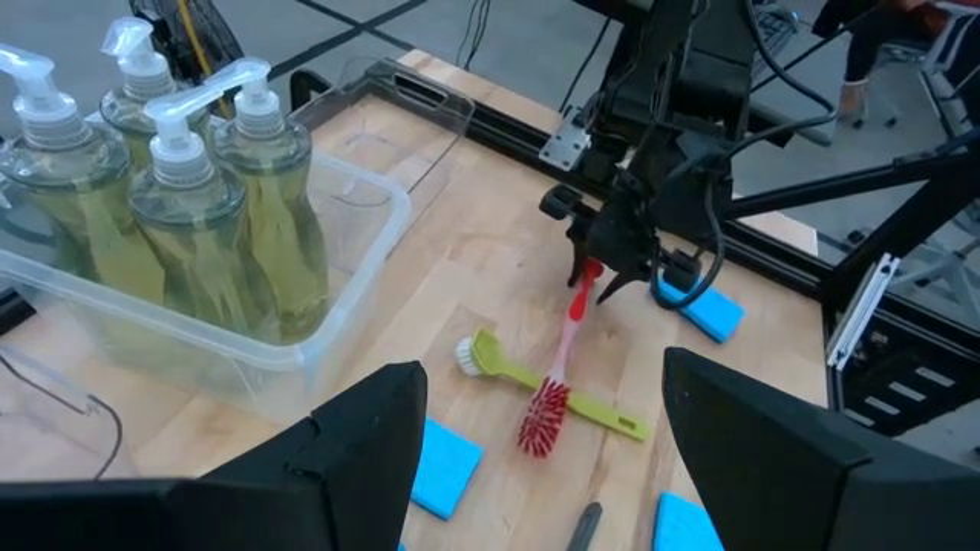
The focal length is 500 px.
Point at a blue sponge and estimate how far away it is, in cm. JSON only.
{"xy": [450, 453], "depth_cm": 40.9}
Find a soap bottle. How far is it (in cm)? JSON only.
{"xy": [66, 158], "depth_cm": 27.7}
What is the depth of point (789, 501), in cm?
6.7
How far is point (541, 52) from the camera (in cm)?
297.6
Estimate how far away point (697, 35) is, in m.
0.417
